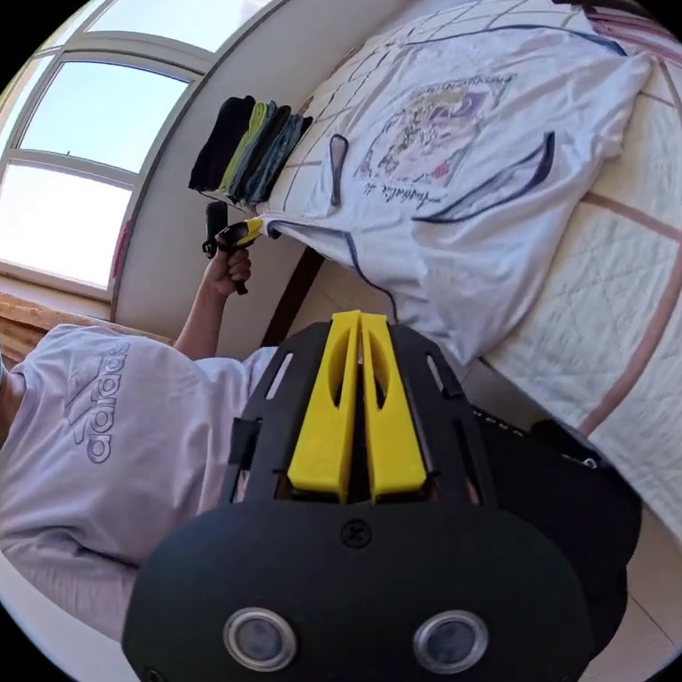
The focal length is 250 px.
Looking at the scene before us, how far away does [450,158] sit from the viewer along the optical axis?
0.205 meters

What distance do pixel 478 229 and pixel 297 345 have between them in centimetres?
18.4

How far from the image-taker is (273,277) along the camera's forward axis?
4.748ft

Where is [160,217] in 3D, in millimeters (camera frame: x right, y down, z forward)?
(-867, -585, 926)

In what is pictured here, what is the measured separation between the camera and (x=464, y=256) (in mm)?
196

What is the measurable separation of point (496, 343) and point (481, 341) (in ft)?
0.046

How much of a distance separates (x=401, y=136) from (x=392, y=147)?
0.021 meters

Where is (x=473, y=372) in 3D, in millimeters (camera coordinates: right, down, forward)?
(406, 95, 687)

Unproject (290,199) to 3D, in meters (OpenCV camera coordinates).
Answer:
(-0.134, -0.356, 0.566)

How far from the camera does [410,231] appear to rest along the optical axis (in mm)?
248

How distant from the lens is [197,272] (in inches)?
44.70

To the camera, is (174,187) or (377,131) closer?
(377,131)

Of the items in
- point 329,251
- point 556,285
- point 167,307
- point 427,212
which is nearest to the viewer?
point 556,285

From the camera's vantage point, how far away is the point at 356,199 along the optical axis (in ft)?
1.075

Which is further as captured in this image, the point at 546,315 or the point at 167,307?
the point at 167,307

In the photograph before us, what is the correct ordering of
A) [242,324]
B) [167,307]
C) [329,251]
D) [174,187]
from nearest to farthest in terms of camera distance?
[329,251]
[174,187]
[167,307]
[242,324]

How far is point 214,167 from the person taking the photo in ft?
2.096

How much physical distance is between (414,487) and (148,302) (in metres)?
1.490

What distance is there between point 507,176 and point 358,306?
1.031m

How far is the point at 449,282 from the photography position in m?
0.213

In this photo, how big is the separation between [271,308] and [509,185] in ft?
4.971

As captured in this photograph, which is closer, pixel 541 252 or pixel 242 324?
pixel 541 252

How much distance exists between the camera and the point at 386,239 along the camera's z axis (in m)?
0.283
